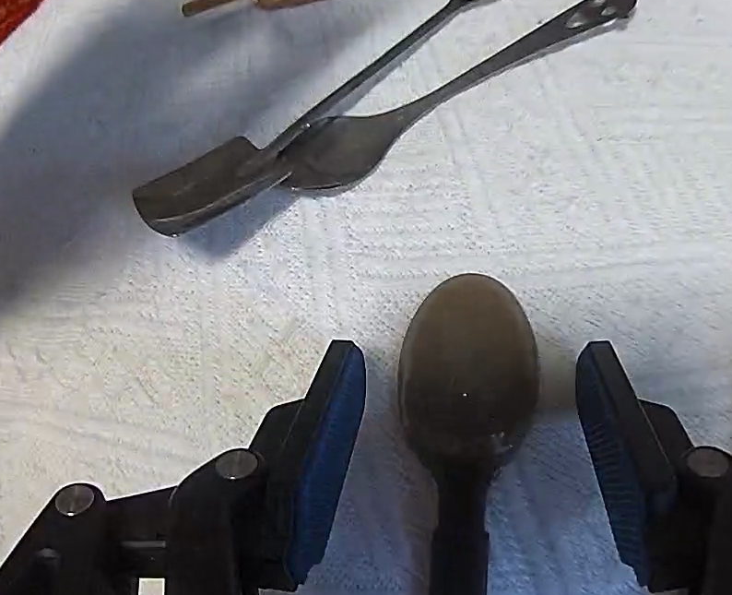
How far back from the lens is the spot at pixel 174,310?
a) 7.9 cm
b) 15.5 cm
b)
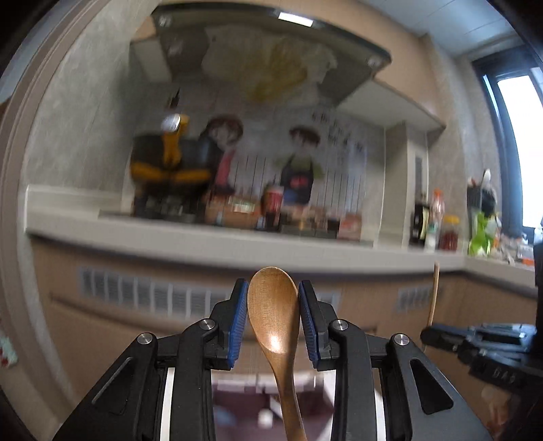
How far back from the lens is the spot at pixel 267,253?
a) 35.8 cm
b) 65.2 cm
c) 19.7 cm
a)
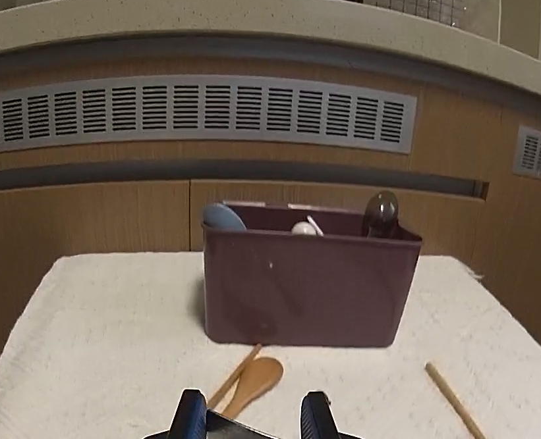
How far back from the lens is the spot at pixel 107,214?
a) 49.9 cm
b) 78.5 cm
a)
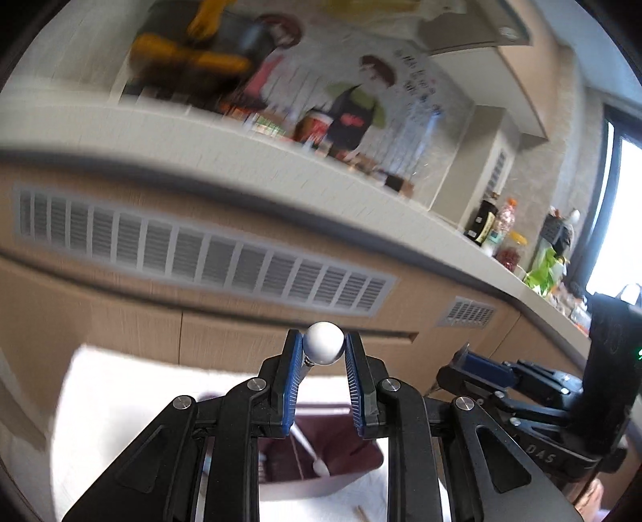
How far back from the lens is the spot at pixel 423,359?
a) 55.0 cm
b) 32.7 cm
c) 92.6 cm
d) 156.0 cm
a)
